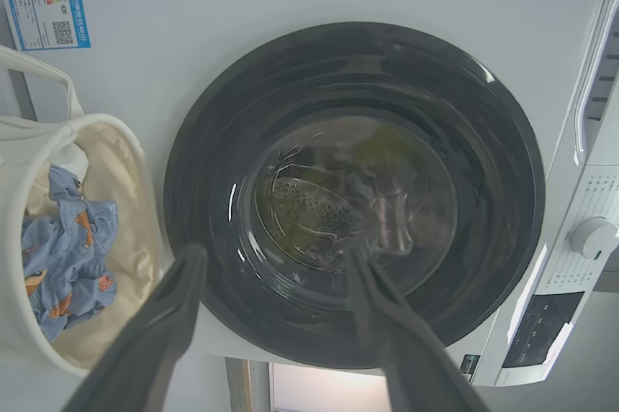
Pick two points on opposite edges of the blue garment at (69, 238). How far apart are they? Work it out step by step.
Actual size: about 18.3 cm
Opposite edges: (67, 327), (71, 173)
Size in the image = sqrt((71 - 67)^2 + (327 - 173)^2) = 154 px
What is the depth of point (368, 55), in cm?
37.9
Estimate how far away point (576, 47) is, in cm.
38.6
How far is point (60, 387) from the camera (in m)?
0.637
